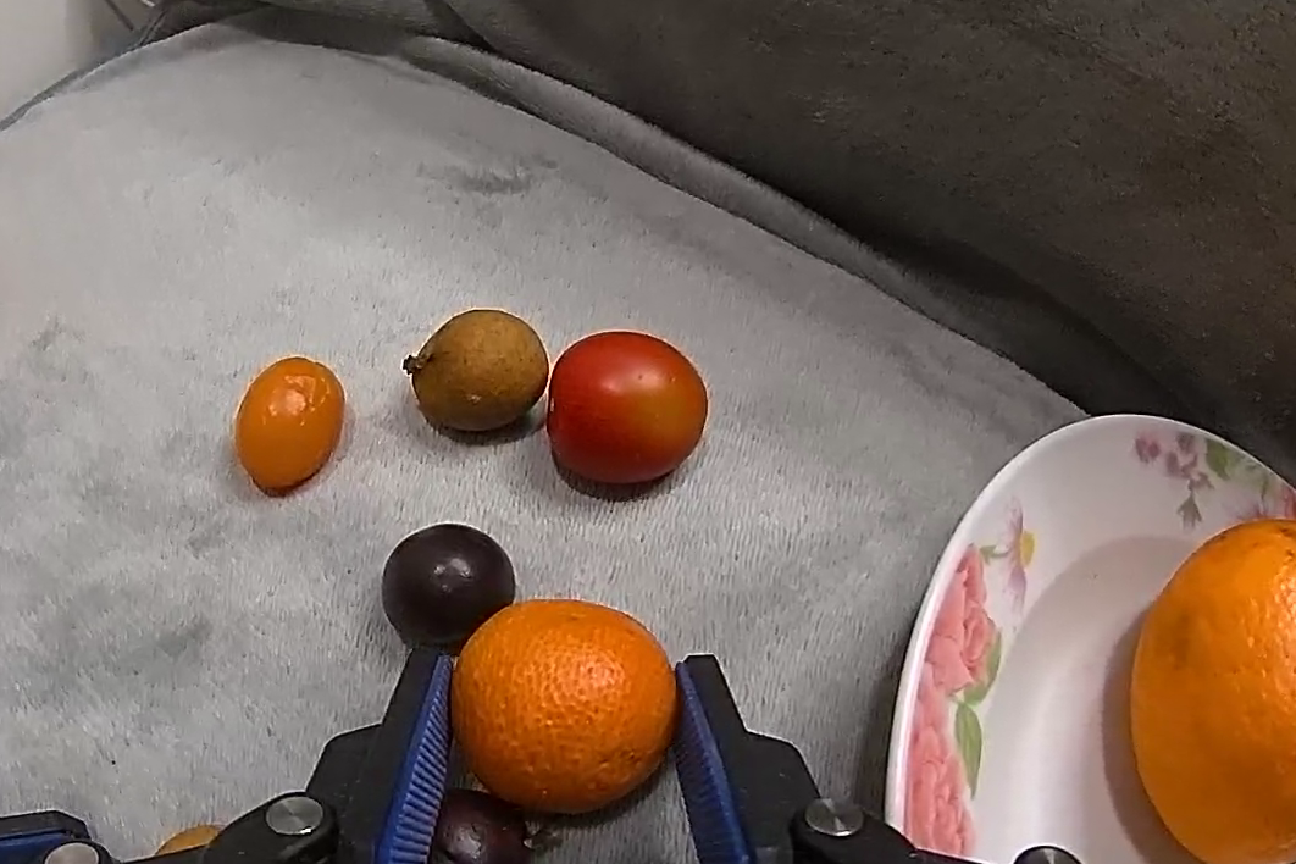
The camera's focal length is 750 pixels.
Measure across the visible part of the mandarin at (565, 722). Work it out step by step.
Actual size ≈ 3.4 cm
Edges: (565, 599), (565, 814)
Size in pixels = 814 - 599 = 215 px
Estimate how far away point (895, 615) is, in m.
0.143
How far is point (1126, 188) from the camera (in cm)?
12.5
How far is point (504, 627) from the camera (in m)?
0.116
